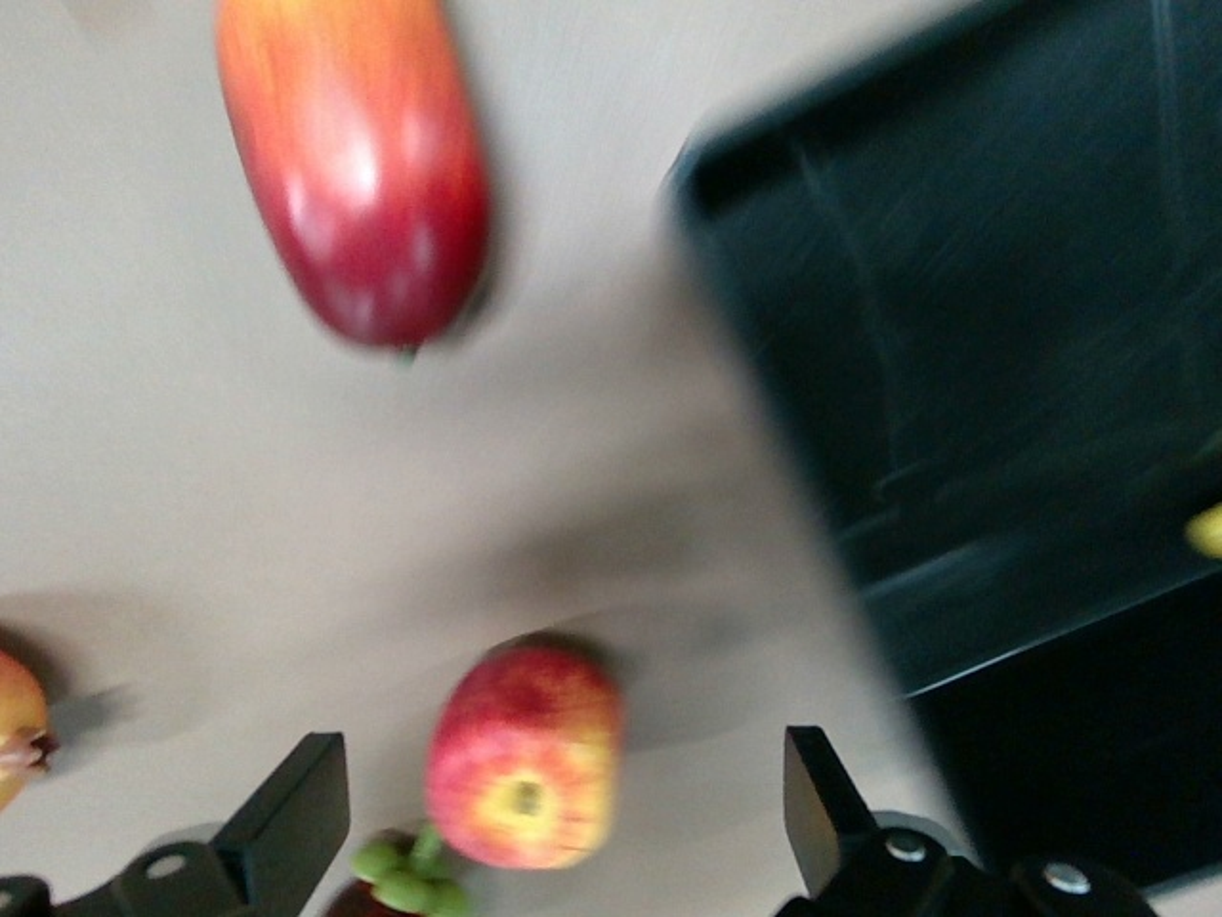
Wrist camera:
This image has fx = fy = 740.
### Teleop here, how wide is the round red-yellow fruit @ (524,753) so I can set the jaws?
2.5 inches.

